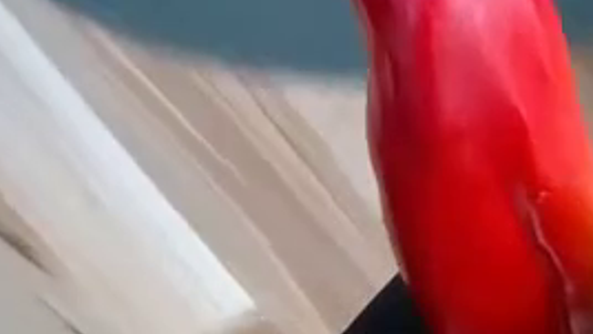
farther item, the long red pepper located at (490, 228) vs the spot at pixel (213, 109)	spot at pixel (213, 109)
farther item, the spot at pixel (571, 290) vs the spot at pixel (47, 297)	spot at pixel (47, 297)
farther item, the spot at pixel (417, 155) vs the spot at pixel (38, 65)	spot at pixel (38, 65)
